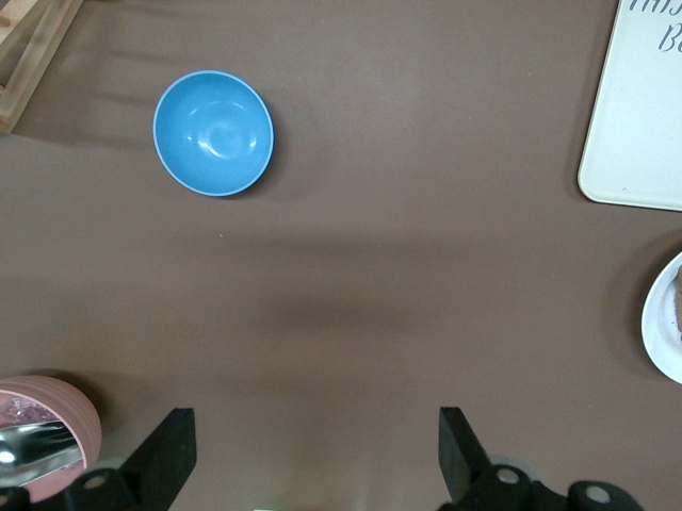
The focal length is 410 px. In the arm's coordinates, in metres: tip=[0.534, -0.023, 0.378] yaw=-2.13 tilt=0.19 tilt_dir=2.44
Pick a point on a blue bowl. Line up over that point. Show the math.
Blue bowl: pixel (214, 137)
Going straight down, the gripper lands at: (343, 227)
Gap right in the picture: about -0.152 m
Gap up in the picture: about 0.113 m
Picture right, in the arm's axes = (cos(yaw), sin(yaw)) = (cos(-2.13), sin(-2.13)) = (-0.531, -0.848)
Picture up, in the arm's axes = (-sin(yaw), cos(yaw)) = (0.848, -0.531)
Move = gap right * picture right + gap up * picture up = -0.152 * (-0.531, -0.848) + 0.113 * (0.848, -0.531) = (0.177, 0.069) m
Goal = tip + move = (0.534, -0.023) + (0.177, 0.069) = (0.711, 0.046) m
Length of the move = sqrt(0.177^2 + 0.069^2) = 0.190 m
Already lined up (within 0.02 m)? 0.190 >= 0.02, so no
